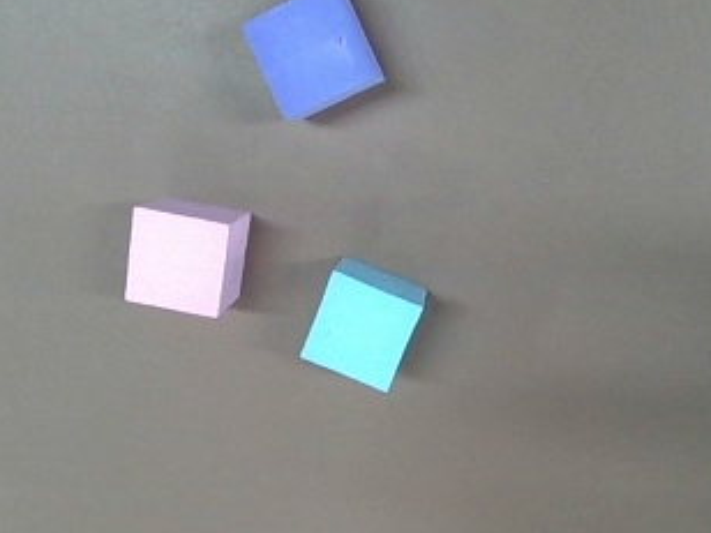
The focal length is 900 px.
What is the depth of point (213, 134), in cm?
59.3
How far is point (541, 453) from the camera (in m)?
0.625
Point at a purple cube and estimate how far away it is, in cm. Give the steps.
Location: (315, 49)
Edge pixels: (262, 75), (362, 28)
Size in the image = √((362 - 262)² + (75 - 28)²) = 110 px
Real size ≈ 6.4 cm
Distance from the camera = focal length × real size / size in the image = 900 × 6.4 / 110 = 52.4 cm
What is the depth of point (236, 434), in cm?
64.4
